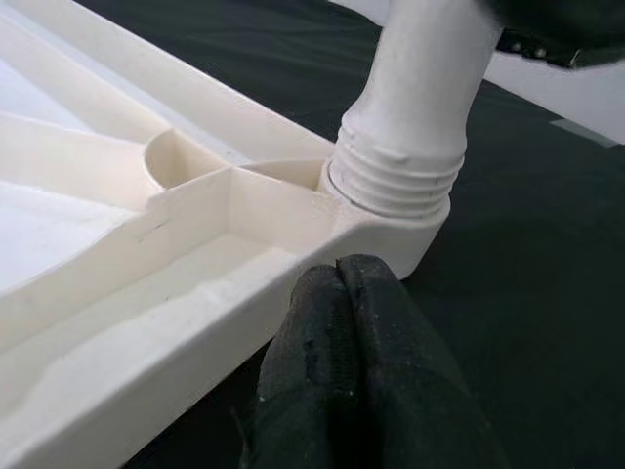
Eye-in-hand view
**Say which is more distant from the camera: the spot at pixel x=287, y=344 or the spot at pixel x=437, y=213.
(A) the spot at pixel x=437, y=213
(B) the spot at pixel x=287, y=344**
A

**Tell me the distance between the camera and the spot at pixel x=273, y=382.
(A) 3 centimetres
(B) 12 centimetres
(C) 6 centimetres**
C

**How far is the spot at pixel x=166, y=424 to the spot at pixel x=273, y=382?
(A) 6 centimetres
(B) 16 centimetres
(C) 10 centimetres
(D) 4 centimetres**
C

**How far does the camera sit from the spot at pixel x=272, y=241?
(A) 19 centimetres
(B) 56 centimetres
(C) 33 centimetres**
A

